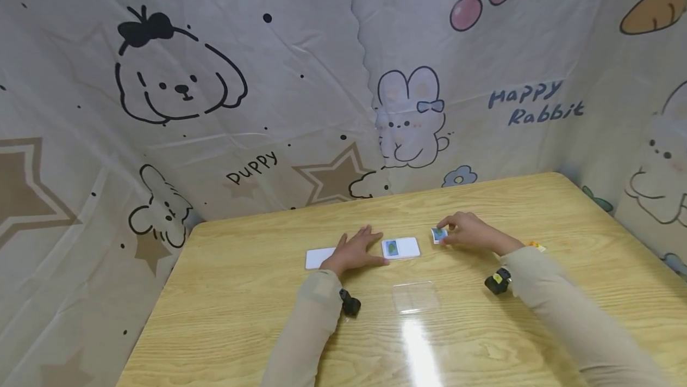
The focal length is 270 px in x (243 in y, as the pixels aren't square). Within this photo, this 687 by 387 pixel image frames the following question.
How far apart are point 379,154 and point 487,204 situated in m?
0.294

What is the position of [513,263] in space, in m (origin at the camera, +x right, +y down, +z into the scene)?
(0.259, 0.119, 0.406)

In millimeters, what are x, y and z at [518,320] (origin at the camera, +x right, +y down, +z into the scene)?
(294, 236, 446)

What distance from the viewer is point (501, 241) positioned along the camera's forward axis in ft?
1.511

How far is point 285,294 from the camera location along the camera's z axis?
1.794ft

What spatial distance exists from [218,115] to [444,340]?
2.015ft

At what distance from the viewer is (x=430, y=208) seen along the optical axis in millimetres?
662

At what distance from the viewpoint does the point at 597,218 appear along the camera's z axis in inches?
22.34

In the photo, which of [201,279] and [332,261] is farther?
[201,279]

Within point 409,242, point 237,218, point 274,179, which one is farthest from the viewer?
point 237,218

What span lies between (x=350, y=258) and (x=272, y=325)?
0.665ft

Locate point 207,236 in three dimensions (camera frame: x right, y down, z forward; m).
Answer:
(-0.366, 0.127, 0.721)

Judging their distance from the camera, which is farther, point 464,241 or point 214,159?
point 214,159

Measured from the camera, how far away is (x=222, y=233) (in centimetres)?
72.2

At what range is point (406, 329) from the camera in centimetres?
46.1

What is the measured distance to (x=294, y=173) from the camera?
650mm

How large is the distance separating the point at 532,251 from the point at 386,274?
256 mm

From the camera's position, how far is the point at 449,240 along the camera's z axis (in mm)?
545

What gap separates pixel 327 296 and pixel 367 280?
128mm

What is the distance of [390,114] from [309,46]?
0.684ft

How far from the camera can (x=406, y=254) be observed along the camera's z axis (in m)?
0.571

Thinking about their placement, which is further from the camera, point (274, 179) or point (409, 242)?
point (274, 179)

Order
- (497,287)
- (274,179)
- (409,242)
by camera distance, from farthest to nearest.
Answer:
(274,179)
(409,242)
(497,287)
